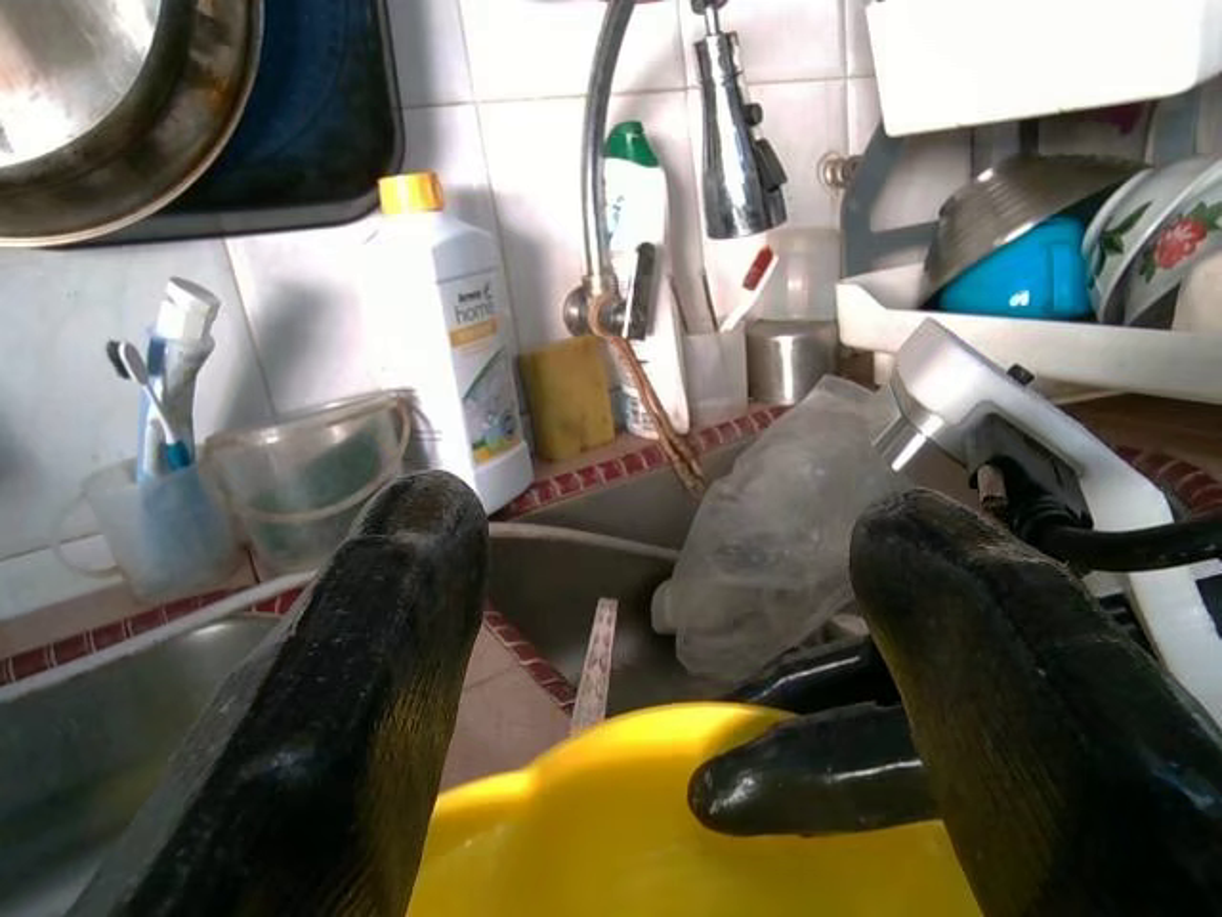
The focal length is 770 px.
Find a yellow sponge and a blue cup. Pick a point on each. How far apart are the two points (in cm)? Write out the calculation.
Yellow sponge: at (562, 373), depth: about 60.7 cm
Blue cup: at (1033, 277), depth: about 62.7 cm
Gap in the image plane: about 39.3 cm
Depth gap = 62.7 - 60.7 = 2.0 cm
Total distance = sqrt(gap in the image plane^2 + depth gap^2) = sqrt(39.3^2 + 2.0^2) = 39.4 cm
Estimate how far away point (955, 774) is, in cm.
7.8
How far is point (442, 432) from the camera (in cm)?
50.4
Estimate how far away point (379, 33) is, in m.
0.478
